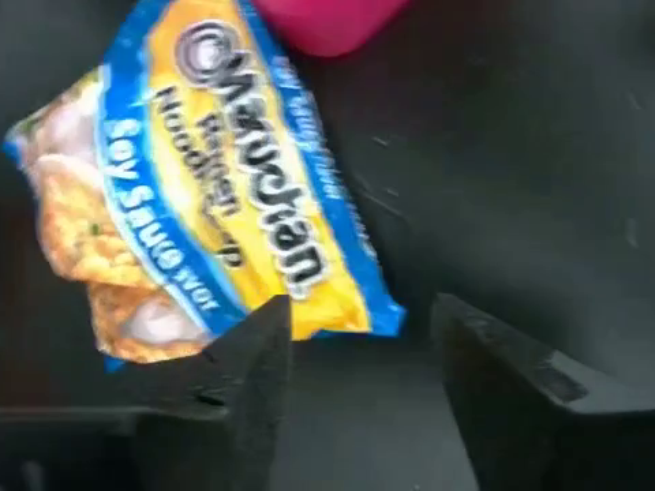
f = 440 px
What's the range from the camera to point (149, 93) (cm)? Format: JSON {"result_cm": 14.9}
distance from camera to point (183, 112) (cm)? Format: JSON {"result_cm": 14.7}
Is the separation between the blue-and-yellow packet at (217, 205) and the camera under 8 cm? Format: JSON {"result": false}
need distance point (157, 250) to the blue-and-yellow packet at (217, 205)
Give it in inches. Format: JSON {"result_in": 1.0}
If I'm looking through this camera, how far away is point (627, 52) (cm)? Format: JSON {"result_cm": 15.5}
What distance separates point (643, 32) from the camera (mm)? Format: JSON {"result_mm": 155}
